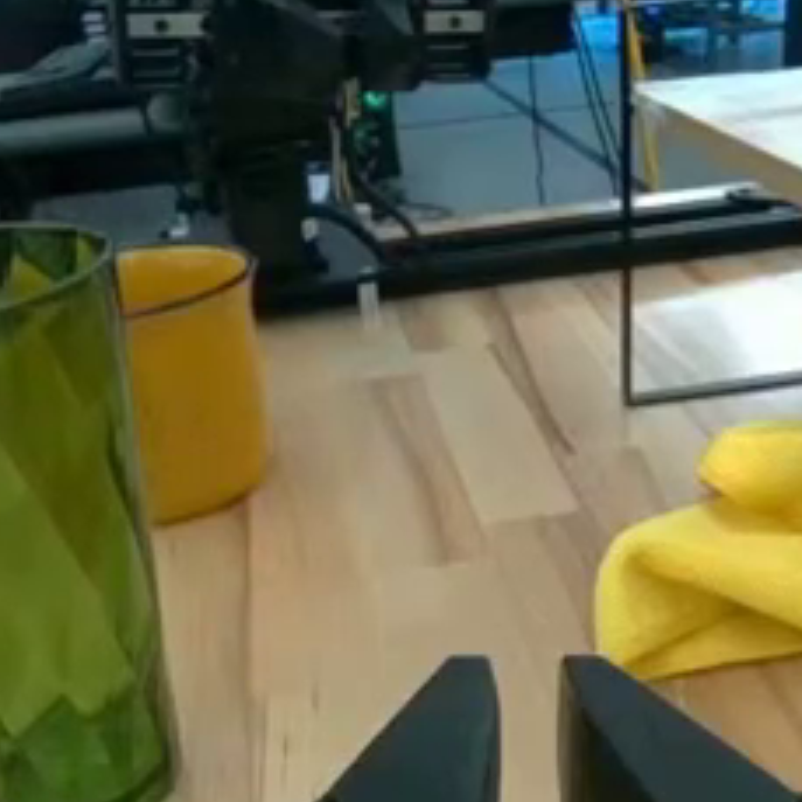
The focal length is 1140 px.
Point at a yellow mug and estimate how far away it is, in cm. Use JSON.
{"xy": [180, 450], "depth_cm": 46.9}
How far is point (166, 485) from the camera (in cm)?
47.6
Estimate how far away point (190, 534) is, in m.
0.473
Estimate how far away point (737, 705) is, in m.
0.348
